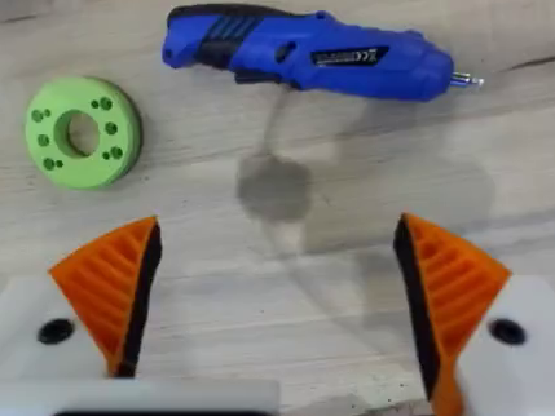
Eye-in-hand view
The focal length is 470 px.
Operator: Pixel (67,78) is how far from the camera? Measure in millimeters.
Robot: approx. 360 millimeters
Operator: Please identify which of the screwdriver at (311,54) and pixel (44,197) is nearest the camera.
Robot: the screwdriver at (311,54)
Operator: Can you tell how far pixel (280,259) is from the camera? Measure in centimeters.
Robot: approx. 39.2 centimeters
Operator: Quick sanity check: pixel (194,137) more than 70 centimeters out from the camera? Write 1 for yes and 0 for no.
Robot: 0
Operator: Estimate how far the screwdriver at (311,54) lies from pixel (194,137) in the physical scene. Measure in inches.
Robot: approx. 4.6 inches
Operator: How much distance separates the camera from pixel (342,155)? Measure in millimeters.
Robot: approx. 371 millimeters
